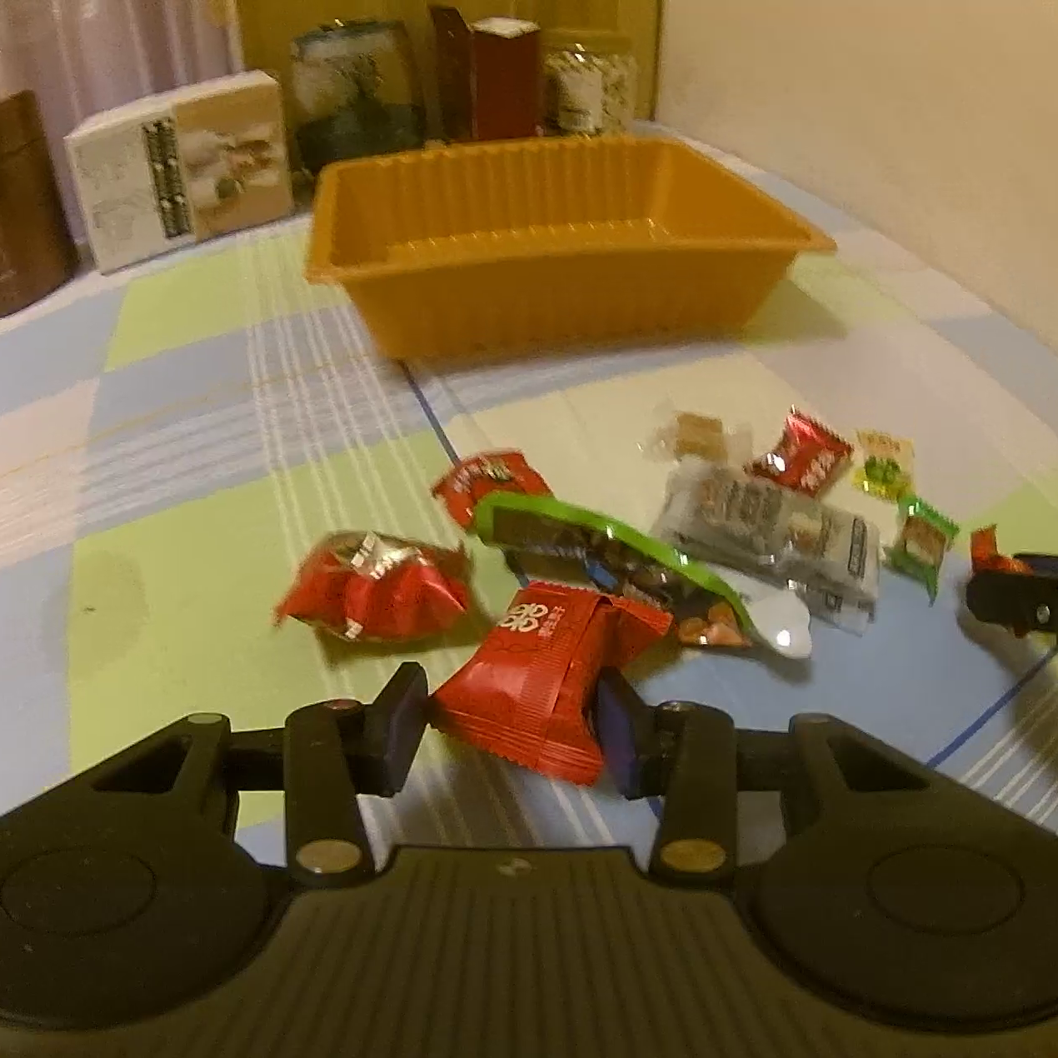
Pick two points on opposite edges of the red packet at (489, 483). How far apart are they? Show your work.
True span ≈ 3.7 cm
Edges: (444, 502), (530, 467)
Apparent span = √((530 − 444)² + (502 − 467)²) = 93 px
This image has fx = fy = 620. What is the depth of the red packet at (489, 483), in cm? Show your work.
Distance = focal length × true span ÷ apparent span = 620 × 3.7 ÷ 93 = 24.7 cm
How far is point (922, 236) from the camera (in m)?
0.43
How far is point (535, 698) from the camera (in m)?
0.14
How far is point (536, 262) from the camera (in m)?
0.27
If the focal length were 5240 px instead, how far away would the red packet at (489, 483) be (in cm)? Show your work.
Distance = focal length × true span ÷ apparent span = 5240 × 3.7 ÷ 93 = 208.5 cm
